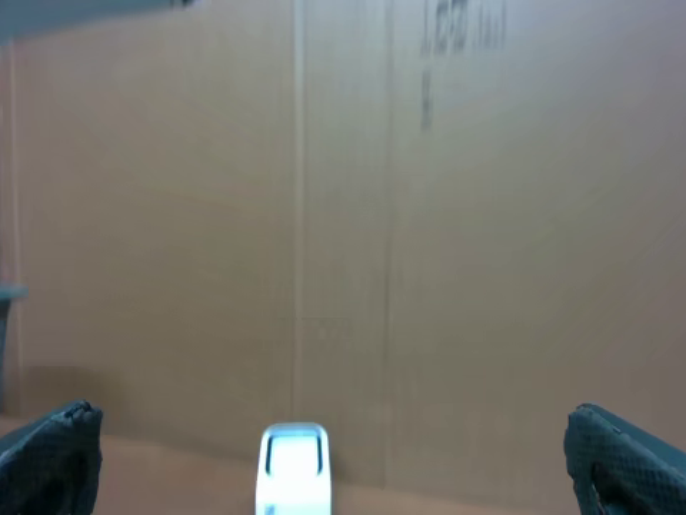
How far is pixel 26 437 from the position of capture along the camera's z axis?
0.245ft

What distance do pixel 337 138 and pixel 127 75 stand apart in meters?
0.43

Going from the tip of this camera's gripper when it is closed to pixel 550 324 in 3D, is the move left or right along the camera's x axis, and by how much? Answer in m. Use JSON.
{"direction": "right", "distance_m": 0.264}

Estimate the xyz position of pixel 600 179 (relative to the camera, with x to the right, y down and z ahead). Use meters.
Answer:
(0.314, -0.095, 0.560)

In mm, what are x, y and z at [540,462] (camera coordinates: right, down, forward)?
(256, 265, 596)

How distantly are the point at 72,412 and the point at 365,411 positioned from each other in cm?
62.9

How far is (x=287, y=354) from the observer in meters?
0.72

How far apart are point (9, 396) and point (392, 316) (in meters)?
0.86

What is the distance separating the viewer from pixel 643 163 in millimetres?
542

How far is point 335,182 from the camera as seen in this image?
683 mm

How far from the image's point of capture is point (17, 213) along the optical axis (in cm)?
93.9

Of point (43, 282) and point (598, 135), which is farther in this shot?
point (43, 282)

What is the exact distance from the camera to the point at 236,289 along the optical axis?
0.75 m

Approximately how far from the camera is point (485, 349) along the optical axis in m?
0.62

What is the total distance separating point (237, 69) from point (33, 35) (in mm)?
493

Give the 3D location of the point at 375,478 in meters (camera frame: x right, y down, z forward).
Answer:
(0.047, 0.323, 0.677)

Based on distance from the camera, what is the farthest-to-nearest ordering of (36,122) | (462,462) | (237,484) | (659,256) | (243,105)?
(36,122), (243,105), (237,484), (462,462), (659,256)

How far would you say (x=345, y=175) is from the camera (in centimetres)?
67.7

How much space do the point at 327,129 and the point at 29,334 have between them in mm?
751

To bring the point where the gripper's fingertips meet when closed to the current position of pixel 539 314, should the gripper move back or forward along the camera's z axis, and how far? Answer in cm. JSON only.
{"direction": "forward", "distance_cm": 49.6}

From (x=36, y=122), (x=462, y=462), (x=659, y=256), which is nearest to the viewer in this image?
(x=659, y=256)

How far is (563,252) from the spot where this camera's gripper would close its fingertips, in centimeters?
55.8

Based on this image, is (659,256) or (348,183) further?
(348,183)

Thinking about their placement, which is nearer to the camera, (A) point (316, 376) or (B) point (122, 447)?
(A) point (316, 376)

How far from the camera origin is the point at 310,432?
2.093 ft

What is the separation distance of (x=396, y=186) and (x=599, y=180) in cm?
25.4

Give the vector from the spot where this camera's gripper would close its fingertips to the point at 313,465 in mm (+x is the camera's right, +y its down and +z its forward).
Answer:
(-37, 228, 489)
